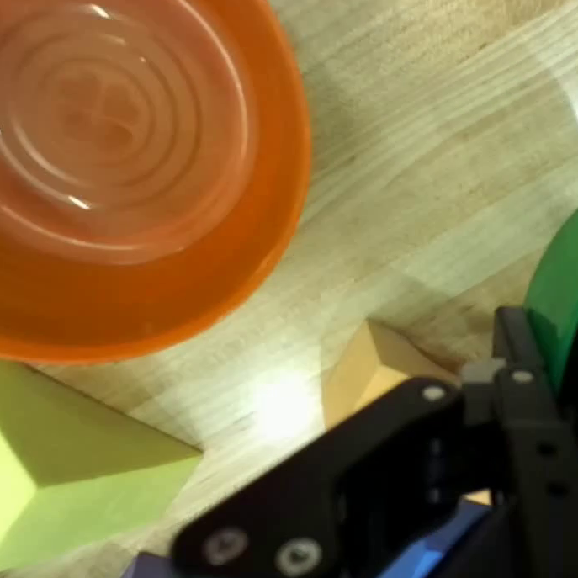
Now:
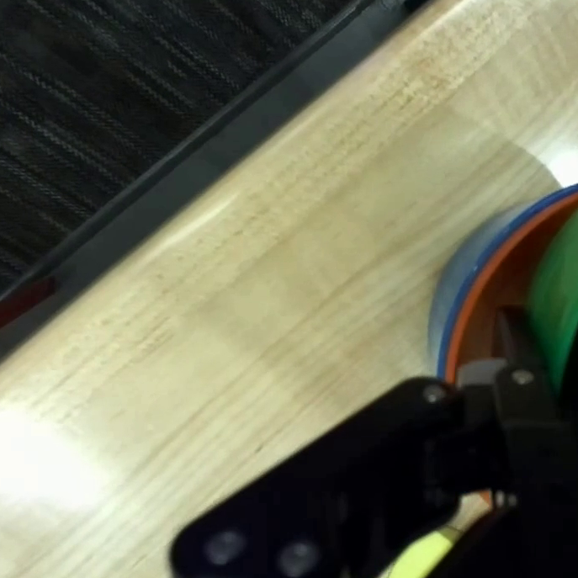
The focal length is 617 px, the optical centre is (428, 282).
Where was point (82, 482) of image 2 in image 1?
out of view
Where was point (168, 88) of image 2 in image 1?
out of view
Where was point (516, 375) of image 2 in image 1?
on the gripper
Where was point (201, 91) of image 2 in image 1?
out of view
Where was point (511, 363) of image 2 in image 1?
on the gripper
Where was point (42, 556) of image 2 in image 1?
out of view
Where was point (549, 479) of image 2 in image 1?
on the gripper
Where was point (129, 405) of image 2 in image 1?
out of view
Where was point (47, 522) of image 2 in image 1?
out of view
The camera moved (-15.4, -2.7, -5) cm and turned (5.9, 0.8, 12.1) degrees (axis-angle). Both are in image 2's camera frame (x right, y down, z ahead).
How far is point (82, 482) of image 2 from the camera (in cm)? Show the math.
Match in image 1: out of view, so can't triangulate
Depth ≈ 20.4 cm
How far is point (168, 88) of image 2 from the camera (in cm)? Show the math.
Match in image 1: out of view, so can't triangulate
Depth ≈ 100.6 cm
